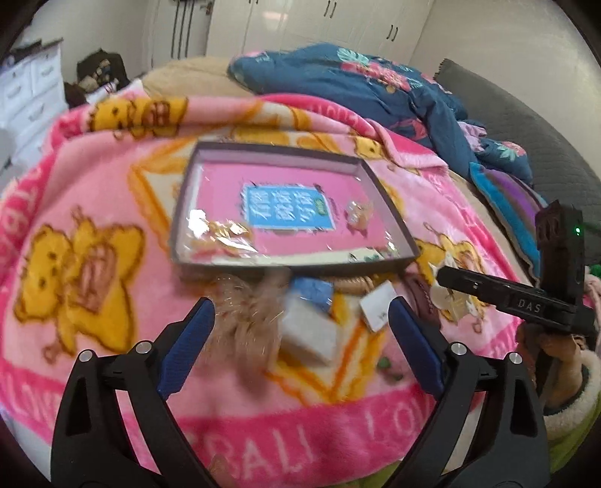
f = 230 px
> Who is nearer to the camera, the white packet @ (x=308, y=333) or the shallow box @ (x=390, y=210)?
The white packet.
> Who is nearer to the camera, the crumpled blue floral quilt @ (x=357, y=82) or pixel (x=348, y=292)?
Pixel (x=348, y=292).
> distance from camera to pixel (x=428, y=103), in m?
0.556 m.
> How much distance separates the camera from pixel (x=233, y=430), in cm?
13.8 cm.
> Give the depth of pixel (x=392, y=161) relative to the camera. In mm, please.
518 mm.
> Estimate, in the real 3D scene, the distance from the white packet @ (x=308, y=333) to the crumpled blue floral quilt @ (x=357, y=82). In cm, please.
63.0 cm.
